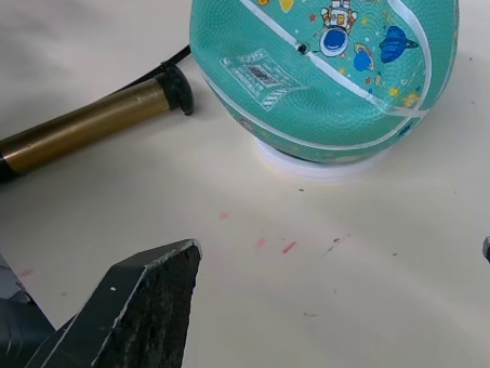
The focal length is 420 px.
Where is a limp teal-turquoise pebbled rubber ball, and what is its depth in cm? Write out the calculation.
Location: (329, 61)
Edge pixels: (200, 66), (451, 66)
Apparent size = 451 - 200 = 251 px
Physical size ~ 15.7 cm
Depth = focal length * physical size / apparent size = 420 * 15.7 / 251 = 26.3 cm
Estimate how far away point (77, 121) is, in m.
0.323
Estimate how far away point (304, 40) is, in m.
0.272
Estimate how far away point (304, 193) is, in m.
0.307
